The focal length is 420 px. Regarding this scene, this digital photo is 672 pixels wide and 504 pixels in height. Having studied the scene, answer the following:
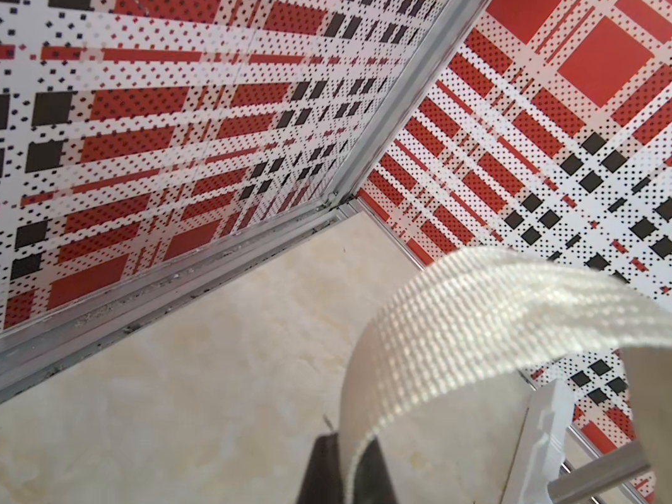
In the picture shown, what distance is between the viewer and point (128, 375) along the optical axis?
0.34 metres

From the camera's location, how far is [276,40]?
32.7 centimetres

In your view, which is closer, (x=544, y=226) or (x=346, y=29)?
(x=346, y=29)

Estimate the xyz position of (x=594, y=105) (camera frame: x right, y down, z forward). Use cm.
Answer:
(31.0, -16.6, 49.3)

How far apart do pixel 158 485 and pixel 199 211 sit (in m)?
0.23

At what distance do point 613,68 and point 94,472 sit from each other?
60.8 cm

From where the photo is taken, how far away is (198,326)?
1.294 ft

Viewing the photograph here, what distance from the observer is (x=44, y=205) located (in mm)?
284

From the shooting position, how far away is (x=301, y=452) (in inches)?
14.76

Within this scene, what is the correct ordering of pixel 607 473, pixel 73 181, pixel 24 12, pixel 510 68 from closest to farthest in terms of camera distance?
1. pixel 24 12
2. pixel 73 181
3. pixel 607 473
4. pixel 510 68

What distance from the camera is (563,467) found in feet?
1.66

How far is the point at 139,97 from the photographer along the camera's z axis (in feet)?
0.89

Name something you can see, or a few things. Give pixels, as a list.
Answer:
- strap (484,315)

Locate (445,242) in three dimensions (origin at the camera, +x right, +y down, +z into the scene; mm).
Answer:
(172, -16, 663)

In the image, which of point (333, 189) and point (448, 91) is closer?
point (448, 91)

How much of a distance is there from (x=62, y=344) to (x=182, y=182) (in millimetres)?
152

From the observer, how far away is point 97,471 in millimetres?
293

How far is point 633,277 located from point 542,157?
18.3cm
